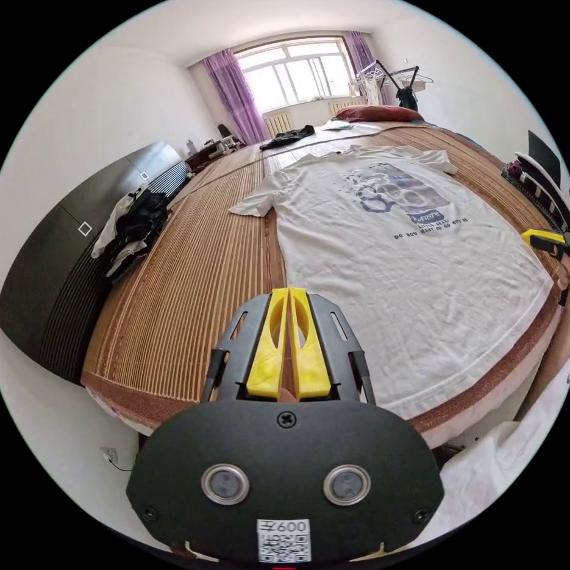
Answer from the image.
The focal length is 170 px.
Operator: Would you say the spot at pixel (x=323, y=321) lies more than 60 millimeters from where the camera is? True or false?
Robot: true
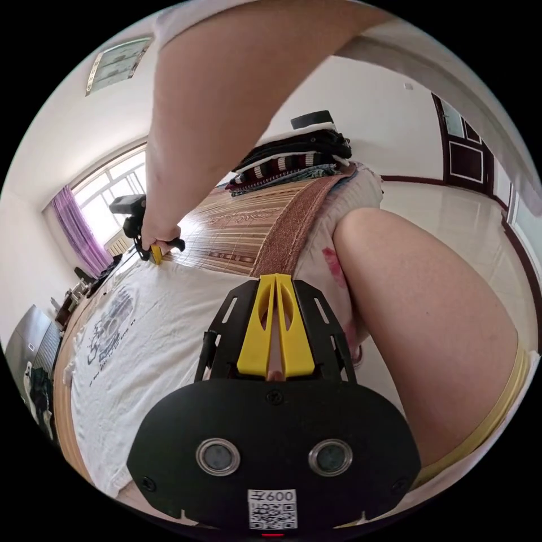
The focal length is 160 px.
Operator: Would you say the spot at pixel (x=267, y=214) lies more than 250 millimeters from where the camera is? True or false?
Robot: true
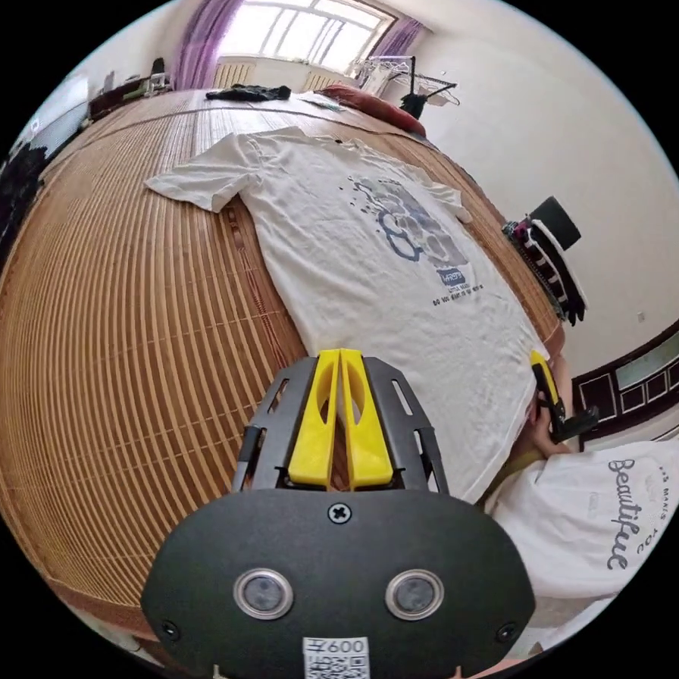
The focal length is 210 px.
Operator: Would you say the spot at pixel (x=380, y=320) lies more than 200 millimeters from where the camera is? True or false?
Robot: true
